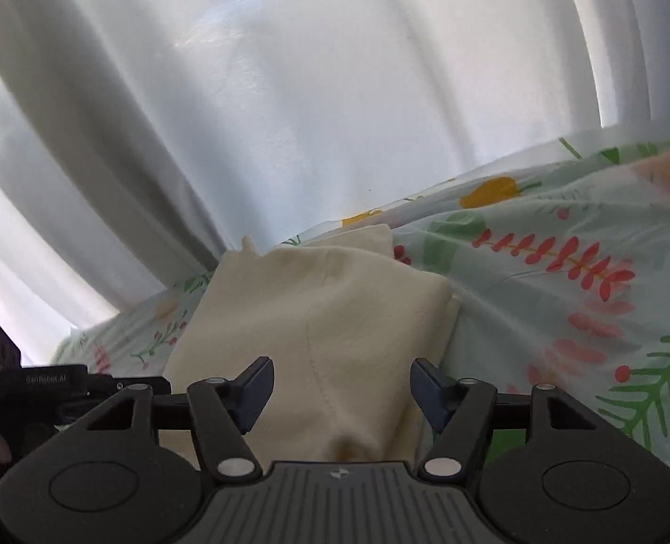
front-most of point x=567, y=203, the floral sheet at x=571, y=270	the floral sheet at x=571, y=270
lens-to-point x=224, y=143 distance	38.8 centimeters
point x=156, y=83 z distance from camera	33.1 centimeters
